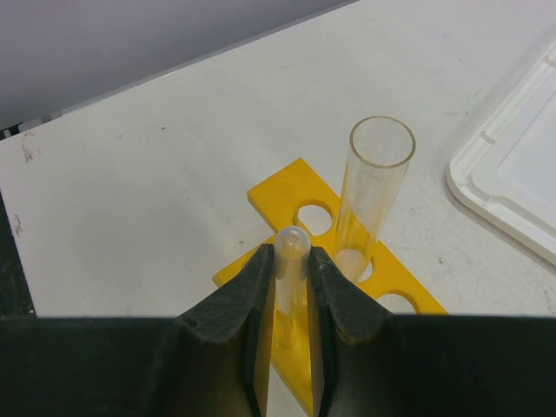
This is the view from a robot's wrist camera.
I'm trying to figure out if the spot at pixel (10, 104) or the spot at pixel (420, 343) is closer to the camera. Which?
The spot at pixel (420, 343)
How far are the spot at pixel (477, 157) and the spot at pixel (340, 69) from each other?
About 159 mm
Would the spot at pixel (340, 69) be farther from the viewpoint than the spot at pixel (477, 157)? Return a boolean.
True
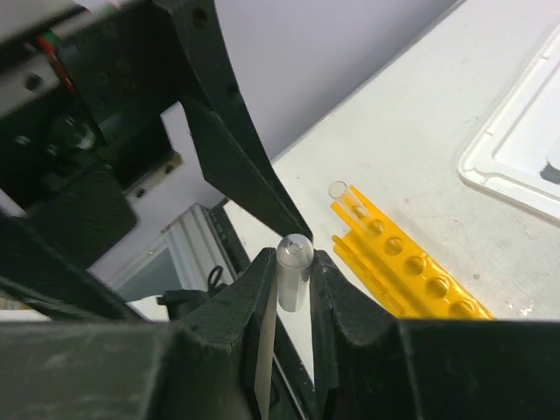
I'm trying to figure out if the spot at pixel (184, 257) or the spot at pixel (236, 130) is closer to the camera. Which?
The spot at pixel (236, 130)
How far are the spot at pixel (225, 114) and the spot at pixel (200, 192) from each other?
About 585 mm
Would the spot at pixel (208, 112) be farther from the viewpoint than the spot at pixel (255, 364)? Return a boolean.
True
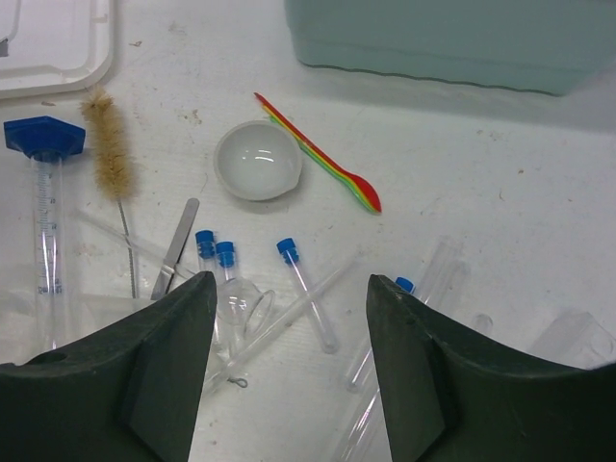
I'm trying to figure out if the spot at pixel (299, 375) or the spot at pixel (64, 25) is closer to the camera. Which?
The spot at pixel (299, 375)
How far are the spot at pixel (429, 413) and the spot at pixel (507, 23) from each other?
About 296 mm
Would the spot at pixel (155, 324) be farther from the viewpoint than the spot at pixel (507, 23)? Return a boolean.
False
